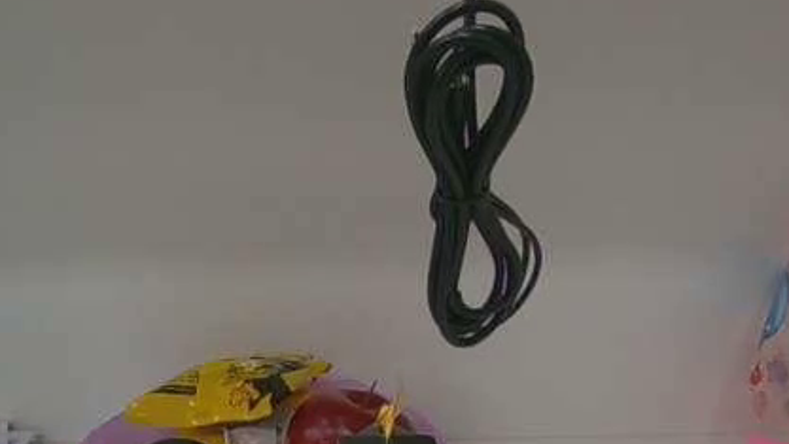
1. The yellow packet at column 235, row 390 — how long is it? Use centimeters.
10.2 centimetres
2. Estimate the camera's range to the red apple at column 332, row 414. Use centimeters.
41.9 centimetres
